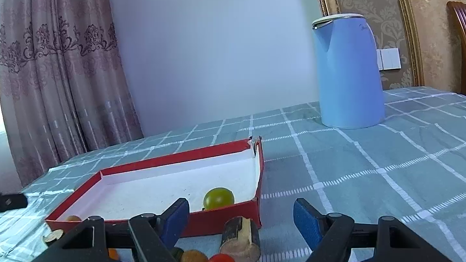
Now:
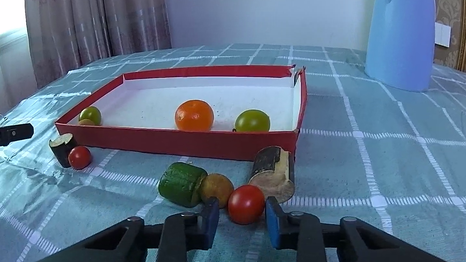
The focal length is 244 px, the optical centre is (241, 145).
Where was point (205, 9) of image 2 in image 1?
[168, 93]
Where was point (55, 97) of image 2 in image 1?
[40, 195]
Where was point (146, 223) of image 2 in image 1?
out of view
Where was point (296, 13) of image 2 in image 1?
[253, 80]
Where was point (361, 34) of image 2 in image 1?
[317, 84]
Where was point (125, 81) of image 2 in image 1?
[103, 177]
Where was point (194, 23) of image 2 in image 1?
[160, 109]
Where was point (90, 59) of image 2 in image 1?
[68, 156]
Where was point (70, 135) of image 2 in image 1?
[61, 231]
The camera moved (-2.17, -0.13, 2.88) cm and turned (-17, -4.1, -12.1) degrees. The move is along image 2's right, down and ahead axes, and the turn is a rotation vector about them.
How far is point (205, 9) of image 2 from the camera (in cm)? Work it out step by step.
Match in image 1: (168, 93)
Lens distortion: too large to triangulate
Estimated depth: about 118.9 cm
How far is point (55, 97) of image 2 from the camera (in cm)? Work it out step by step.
Match in image 1: (40, 195)
Lens distortion: too large to triangulate
Estimated depth: about 46.9 cm
